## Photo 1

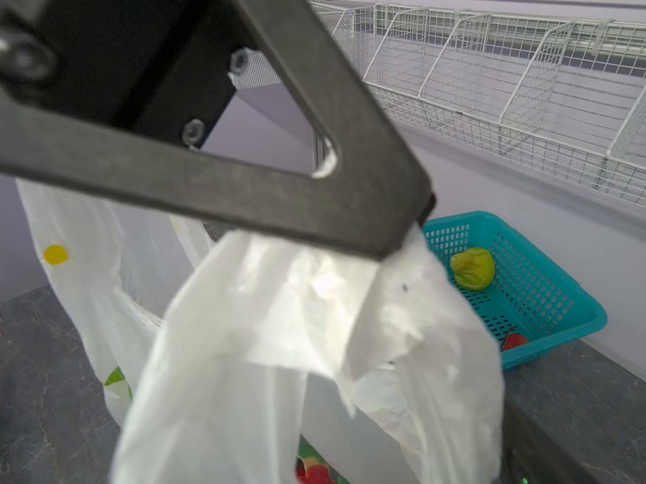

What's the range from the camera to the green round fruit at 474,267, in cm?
~52.1 cm.
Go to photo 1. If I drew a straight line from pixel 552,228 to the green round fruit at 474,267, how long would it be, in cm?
~13.8 cm.
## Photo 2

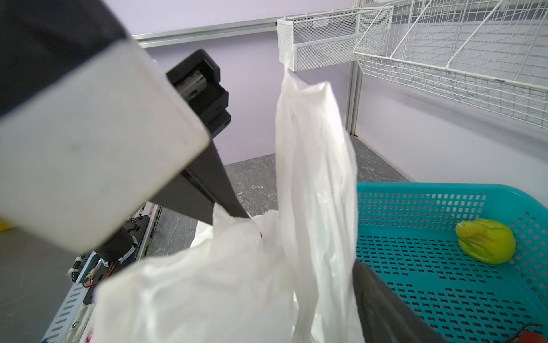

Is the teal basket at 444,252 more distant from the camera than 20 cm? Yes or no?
Yes.
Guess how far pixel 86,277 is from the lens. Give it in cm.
~41.8 cm.
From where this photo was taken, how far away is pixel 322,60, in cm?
~50.2 cm.
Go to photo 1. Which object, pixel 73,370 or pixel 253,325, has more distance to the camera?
Pixel 73,370.
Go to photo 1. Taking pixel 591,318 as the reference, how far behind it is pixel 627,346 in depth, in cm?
~6.0 cm.
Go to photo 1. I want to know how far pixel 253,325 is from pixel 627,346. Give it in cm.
~63.8 cm.
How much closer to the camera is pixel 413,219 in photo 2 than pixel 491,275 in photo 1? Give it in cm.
11.5 cm.
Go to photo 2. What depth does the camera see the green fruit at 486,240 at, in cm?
~33.0 cm.
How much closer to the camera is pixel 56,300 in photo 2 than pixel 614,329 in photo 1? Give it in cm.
6.3 cm.
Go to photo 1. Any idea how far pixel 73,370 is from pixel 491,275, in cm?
~65.6 cm.
